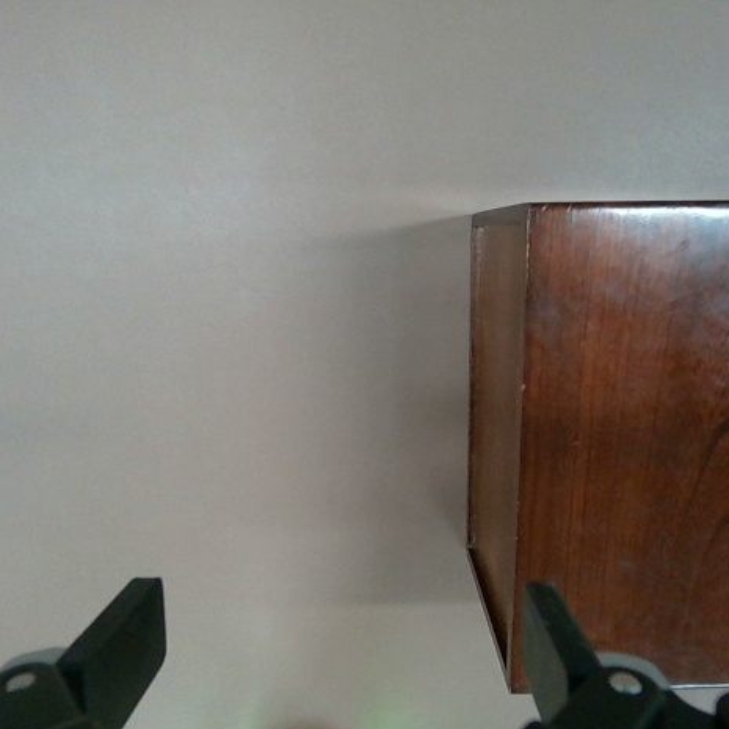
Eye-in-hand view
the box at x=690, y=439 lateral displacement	Right 21.4 centimeters.
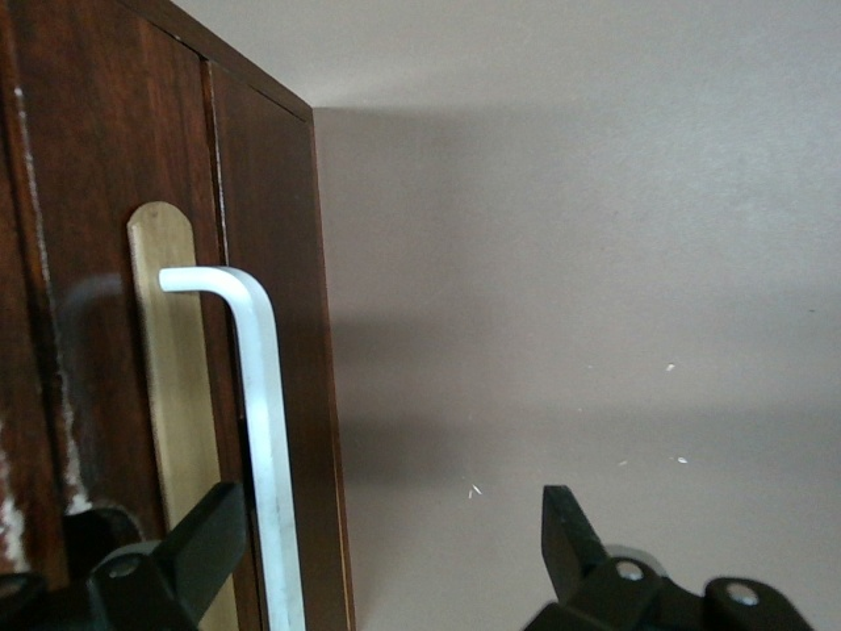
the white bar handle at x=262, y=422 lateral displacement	Left 4.0 centimeters.
